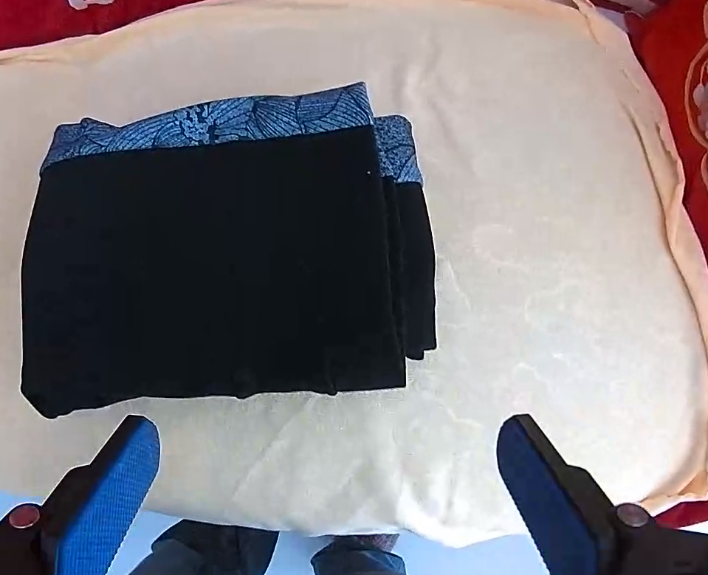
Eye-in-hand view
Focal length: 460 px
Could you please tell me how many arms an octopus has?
An octopus has eight arms.
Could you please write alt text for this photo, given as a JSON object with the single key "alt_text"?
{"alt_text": "A folded black fabric item with a blue patterned band lies on a cream cloth surface, with two gripper fingers at the lower edge."}
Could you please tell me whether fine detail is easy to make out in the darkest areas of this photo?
No, the darkest areas look almost solid black, with very little detail visible.
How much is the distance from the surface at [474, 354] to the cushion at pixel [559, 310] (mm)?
~76 mm
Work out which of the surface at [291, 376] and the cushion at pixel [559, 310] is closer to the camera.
the surface at [291, 376]
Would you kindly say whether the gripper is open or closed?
It is open.
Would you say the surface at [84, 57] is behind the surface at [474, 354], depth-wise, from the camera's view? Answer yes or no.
yes
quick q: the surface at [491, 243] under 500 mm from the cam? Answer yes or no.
yes
